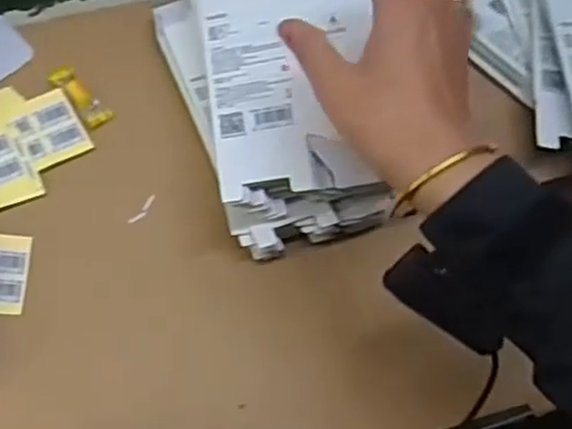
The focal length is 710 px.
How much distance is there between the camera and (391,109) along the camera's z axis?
1.332 feet

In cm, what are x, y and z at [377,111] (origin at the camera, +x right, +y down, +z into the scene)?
(4.7, -5.5, 40.9)

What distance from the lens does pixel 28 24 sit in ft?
1.920

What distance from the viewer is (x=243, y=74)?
51.6cm

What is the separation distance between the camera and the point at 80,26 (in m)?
0.591

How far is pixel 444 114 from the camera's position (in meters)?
0.403

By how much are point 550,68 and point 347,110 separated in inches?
9.05

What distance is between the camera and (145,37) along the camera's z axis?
1.957 feet

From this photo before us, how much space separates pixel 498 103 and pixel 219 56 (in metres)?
0.220

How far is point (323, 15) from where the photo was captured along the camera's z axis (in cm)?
52.9

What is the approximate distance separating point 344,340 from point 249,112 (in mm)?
180

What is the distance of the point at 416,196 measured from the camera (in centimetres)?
39.7

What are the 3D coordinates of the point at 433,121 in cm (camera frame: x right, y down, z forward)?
(7.4, -4.7, 39.9)

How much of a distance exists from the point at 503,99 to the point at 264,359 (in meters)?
0.270

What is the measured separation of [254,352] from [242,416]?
5.1cm

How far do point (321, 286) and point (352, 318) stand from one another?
0.034 metres

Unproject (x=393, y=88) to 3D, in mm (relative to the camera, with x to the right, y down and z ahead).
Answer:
(54, -66, 407)

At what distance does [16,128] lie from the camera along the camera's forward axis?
53.1cm
